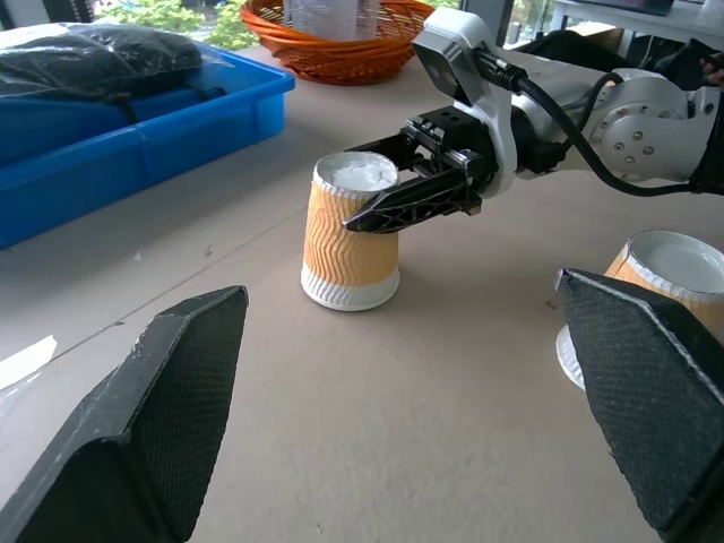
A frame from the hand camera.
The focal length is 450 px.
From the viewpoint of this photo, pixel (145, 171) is 37.2 cm away.
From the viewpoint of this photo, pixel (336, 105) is 55.2 cm away.
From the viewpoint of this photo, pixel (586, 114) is 26.3 cm away.
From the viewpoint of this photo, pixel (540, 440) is 22.6 cm away.
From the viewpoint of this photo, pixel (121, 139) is 33.5 cm away.
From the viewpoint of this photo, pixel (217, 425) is 8.2 cm away.
